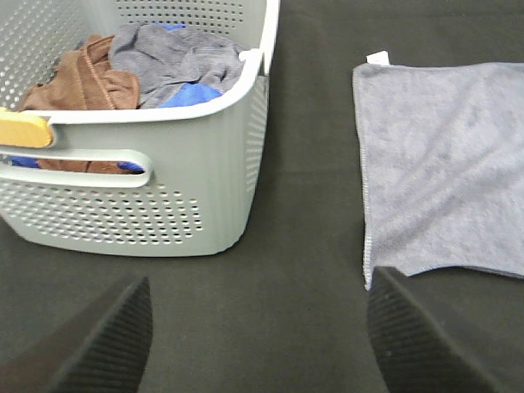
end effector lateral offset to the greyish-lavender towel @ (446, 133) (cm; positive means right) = 23
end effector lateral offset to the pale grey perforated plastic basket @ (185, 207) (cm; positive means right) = -5
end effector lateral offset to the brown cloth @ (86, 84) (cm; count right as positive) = -18
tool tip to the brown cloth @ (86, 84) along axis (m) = 0.38
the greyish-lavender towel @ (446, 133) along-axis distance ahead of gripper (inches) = 15
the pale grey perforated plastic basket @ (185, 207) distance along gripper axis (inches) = 8
